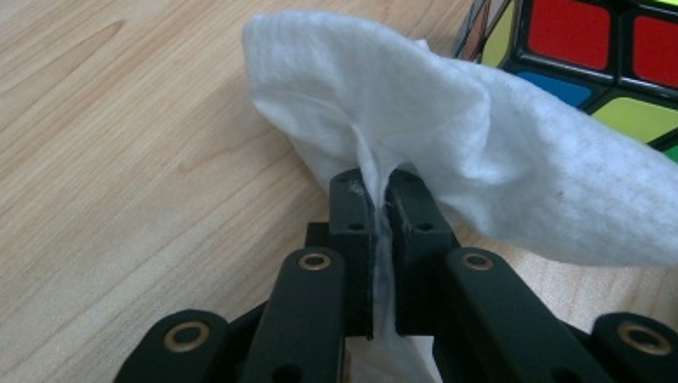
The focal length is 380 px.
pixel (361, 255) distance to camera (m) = 0.077
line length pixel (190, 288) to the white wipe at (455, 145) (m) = 0.079
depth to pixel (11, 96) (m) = 0.120
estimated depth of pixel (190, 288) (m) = 0.104
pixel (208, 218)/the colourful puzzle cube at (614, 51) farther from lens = pixel (208, 218)
